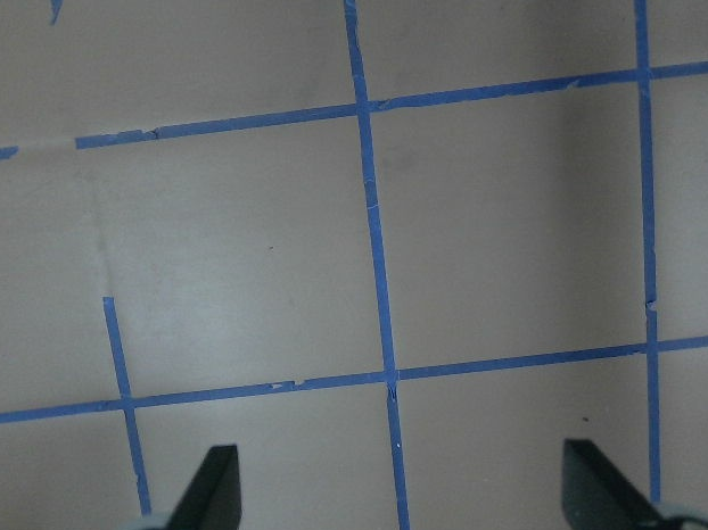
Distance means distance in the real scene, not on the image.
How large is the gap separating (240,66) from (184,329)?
236mm

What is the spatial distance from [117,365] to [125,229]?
0.127 metres

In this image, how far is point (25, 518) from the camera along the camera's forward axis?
0.516 m

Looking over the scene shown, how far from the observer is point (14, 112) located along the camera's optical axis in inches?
17.93

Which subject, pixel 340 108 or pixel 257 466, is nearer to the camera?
pixel 340 108

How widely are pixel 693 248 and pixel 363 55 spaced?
13.18 inches

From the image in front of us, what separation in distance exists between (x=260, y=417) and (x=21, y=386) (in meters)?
0.225

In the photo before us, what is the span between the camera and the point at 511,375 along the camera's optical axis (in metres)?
0.486

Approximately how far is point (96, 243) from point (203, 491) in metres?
0.408

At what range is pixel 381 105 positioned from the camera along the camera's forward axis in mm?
450

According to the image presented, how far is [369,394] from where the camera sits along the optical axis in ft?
1.611

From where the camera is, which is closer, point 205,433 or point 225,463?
point 225,463

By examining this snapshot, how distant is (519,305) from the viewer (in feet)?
1.561

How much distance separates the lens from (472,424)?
0.494m

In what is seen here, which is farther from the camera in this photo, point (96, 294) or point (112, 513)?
point (112, 513)

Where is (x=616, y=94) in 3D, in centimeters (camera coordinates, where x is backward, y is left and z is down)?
(-44.5, -22.2, -14.4)

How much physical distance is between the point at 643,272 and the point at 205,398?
414 mm

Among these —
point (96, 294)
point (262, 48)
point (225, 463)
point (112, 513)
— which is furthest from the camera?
point (112, 513)

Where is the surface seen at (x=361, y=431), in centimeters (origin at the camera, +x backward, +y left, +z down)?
(-49.7, -0.7, 15.6)

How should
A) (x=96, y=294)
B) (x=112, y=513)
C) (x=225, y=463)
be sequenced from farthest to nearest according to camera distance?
1. (x=112, y=513)
2. (x=96, y=294)
3. (x=225, y=463)

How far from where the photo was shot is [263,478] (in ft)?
1.659

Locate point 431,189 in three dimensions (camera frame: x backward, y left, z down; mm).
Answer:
(-461, -68, -66)

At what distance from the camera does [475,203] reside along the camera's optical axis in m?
0.462
